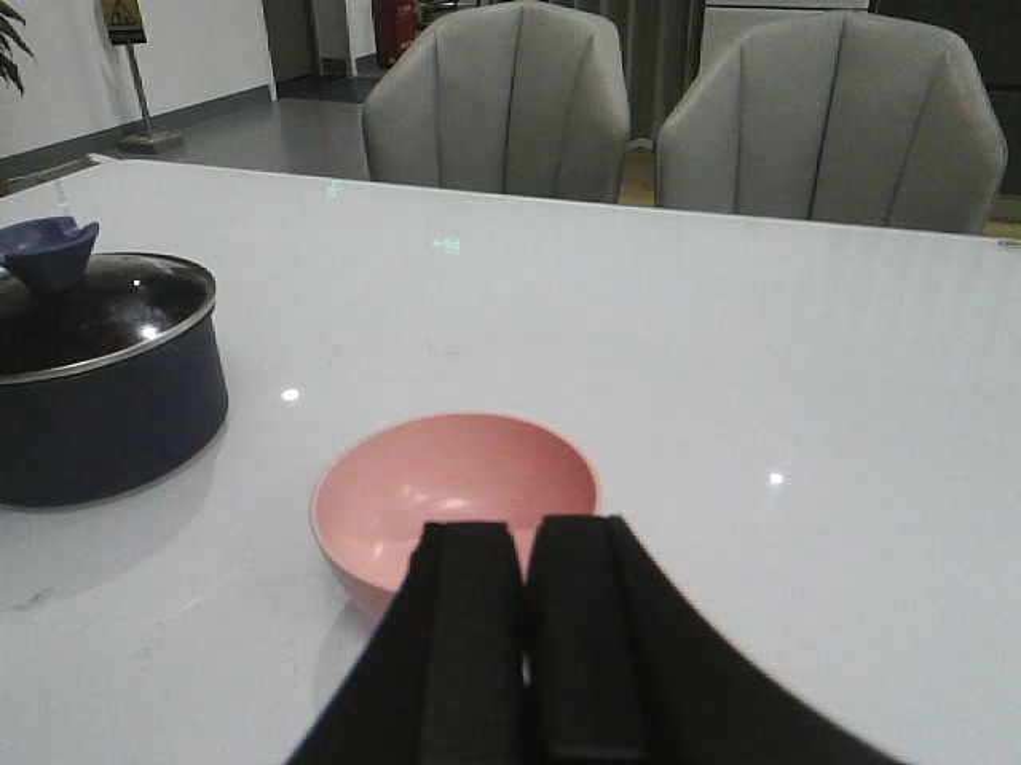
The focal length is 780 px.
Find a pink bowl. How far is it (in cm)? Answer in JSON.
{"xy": [466, 466], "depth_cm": 42.9}
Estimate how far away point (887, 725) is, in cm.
32.7
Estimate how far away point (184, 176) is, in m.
1.036
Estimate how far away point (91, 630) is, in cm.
37.5
